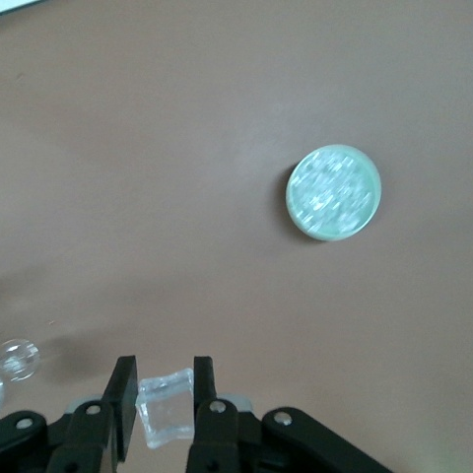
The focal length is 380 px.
> Could you tell me whether the green bowl located at (332, 189) would fit into a gap 3 inches wide? Format: JSON
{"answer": false}
> Where along the depth axis is the ice located at (166, 396), counting from the camera in inches? Format: JSON
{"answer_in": 6.4}
> So how far away from us is the green bowl located at (332, 189) in this picture in inches? Format: JSON
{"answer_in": 22.9}
